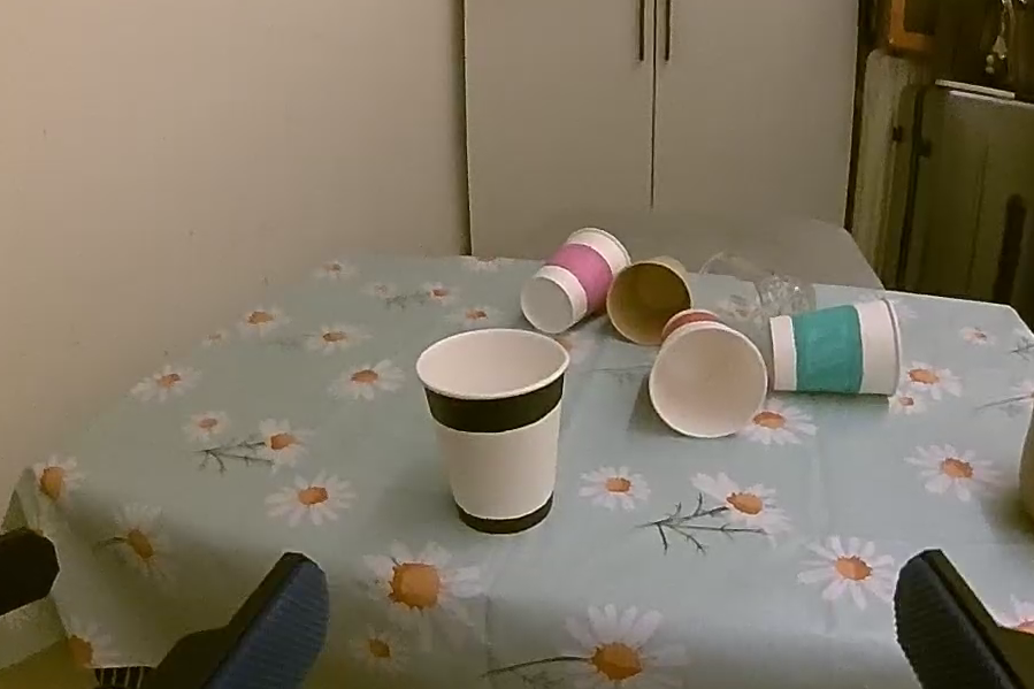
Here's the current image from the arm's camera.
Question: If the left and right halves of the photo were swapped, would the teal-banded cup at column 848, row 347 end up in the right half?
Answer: no

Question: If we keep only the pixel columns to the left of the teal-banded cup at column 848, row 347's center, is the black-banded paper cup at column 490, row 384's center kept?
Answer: yes

